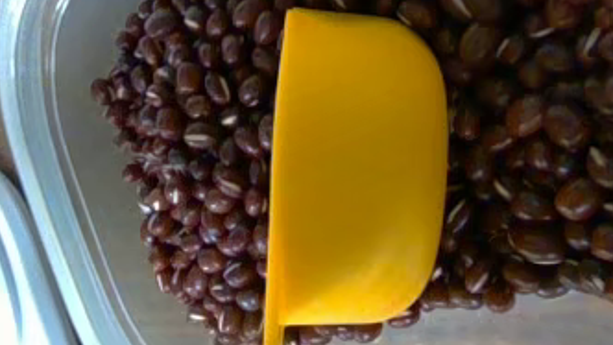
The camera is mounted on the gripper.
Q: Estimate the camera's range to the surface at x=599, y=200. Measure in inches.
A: 3.5 in
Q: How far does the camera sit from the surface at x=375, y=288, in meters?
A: 0.100 m
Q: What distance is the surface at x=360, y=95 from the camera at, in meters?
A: 0.099 m
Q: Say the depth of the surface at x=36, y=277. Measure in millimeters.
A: 336 mm
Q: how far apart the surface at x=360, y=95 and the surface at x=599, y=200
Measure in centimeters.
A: 3.9 cm
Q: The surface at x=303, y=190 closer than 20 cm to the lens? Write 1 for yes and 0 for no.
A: 1
